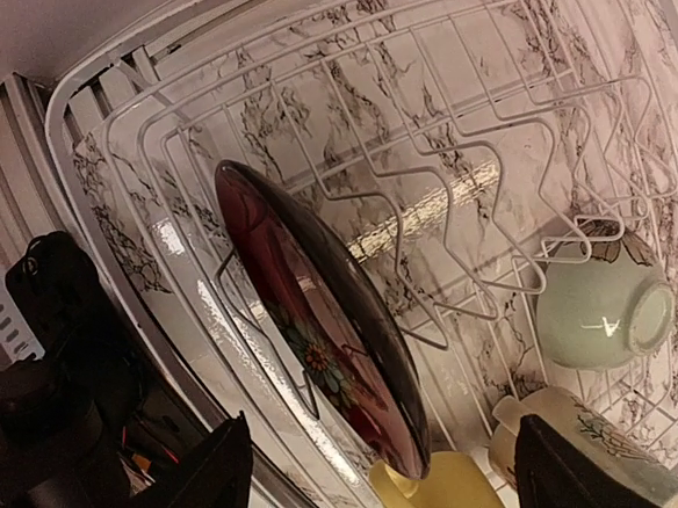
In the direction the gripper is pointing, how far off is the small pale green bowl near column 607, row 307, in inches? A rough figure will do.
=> Roughly 5 in.
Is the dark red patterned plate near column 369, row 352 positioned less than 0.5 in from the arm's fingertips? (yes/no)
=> no
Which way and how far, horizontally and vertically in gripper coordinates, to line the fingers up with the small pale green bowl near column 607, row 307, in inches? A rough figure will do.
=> It's 6 in to the right and 2 in down.
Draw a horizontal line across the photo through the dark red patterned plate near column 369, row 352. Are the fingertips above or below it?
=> In the photo, the fingertips are below the dark red patterned plate near column 369, row 352.
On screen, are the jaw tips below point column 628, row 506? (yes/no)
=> No.
